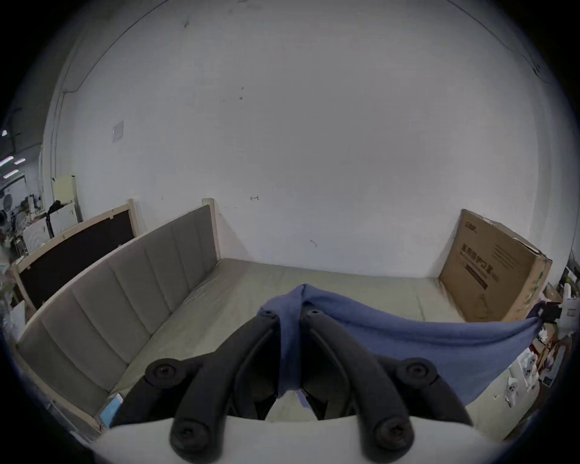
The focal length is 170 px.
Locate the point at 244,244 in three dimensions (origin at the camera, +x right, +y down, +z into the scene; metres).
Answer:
(-0.272, 0.068, 1.006)

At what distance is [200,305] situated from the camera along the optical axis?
662 mm

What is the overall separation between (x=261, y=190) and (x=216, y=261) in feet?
1.663

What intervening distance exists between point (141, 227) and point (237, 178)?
1077mm

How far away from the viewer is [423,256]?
85.0 cm

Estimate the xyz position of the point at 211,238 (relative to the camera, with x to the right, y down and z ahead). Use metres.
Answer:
(-0.450, 0.030, 0.916)

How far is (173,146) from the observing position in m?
0.825

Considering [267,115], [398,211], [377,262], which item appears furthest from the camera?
[377,262]

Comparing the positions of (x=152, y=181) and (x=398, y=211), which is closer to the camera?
(x=398, y=211)

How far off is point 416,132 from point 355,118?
326 mm

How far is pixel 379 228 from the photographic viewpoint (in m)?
0.839

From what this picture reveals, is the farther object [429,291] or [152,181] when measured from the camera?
[152,181]

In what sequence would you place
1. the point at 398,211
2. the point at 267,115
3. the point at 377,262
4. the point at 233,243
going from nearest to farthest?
the point at 267,115 < the point at 398,211 < the point at 377,262 < the point at 233,243

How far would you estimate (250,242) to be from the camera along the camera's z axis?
0.993 meters

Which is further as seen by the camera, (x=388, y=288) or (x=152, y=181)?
(x=152, y=181)

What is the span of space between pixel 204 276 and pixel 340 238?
0.770 metres

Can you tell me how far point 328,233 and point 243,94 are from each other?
868 mm

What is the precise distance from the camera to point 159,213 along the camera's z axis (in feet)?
3.397

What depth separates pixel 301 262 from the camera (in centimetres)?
99.2

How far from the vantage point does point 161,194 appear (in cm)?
97.1

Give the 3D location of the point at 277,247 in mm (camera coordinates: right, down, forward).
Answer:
(-74, 84, 980)

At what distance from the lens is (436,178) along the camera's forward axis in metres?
0.671

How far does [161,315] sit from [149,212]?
921 millimetres
